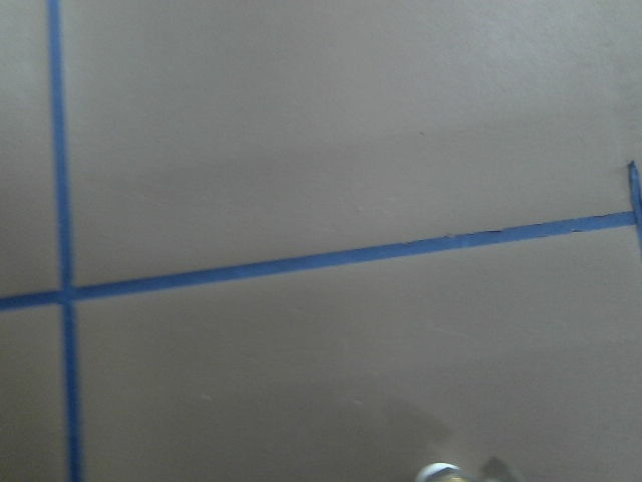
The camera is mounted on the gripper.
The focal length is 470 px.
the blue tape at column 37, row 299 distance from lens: 0.321 m
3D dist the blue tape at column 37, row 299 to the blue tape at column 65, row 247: 0.040 m
